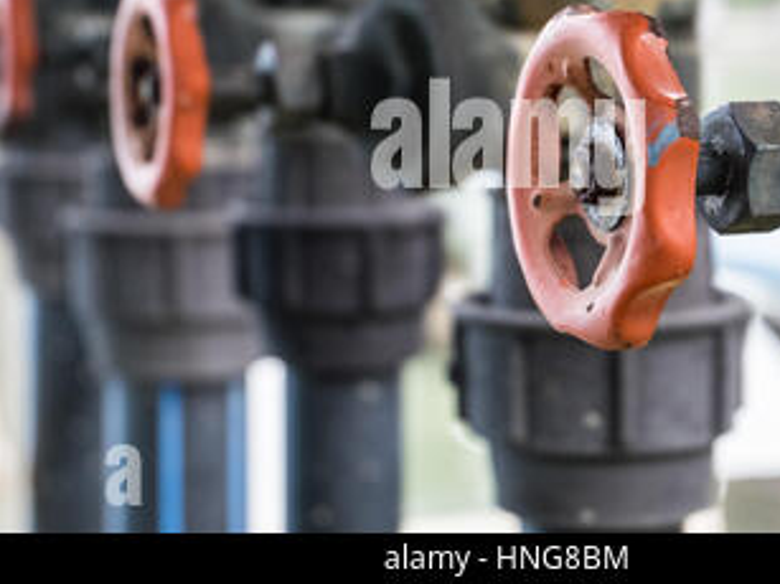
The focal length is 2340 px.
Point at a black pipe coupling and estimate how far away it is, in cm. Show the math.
Position in the image: (598, 404)
Opposite edges: (453, 361), (715, 438)
Apparent span = √((715 − 453)² + (438 − 361)²) = 273 px
True span ≈ 7.3 cm
Depth = focal length × true span / apparent span = 2340 × 7.3 / 273 = 62.6 cm
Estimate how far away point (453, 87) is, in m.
0.602
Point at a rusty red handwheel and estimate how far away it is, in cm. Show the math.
Position in the image: (628, 163)
Opposite edges: (598, 11), (608, 349)
Apparent span = √((608 − 598)² + (349 − 11)²) = 338 px
True span ≈ 6.6 cm
Depth = focal length × true span / apparent span = 2340 × 6.6 / 338 = 45.7 cm
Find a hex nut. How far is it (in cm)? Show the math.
Position in the image: (758, 166)
Opposite edges: (758, 102), (758, 229)
Apparent span = 229 − 102 = 127 px
True span ≈ 2.5 cm
Depth = focal length × true span / apparent span = 2340 × 2.5 / 127 = 46.1 cm
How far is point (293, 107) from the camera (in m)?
0.660
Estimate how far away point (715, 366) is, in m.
0.628
